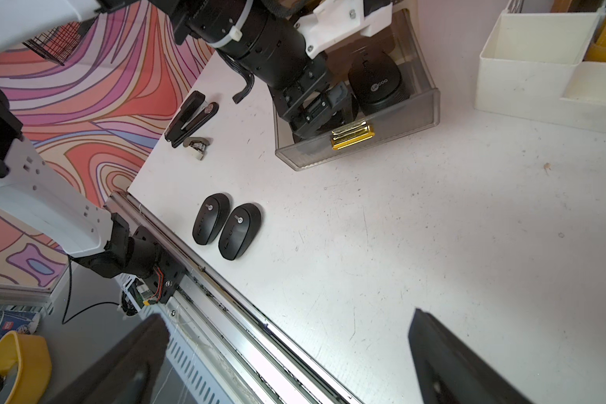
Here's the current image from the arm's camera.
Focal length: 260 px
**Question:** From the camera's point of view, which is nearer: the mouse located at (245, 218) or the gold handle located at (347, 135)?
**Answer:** the gold handle

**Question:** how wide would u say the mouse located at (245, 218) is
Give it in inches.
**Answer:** roughly 2.2 inches

